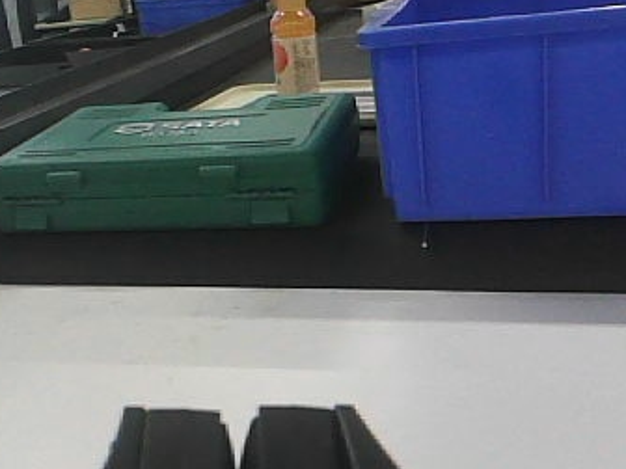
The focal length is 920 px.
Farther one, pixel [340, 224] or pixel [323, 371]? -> Pixel [340, 224]
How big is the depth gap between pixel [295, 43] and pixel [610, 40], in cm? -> 53.8 cm
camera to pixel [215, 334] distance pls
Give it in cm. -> 73.6 cm
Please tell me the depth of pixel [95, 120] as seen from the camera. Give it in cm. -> 103.1 cm
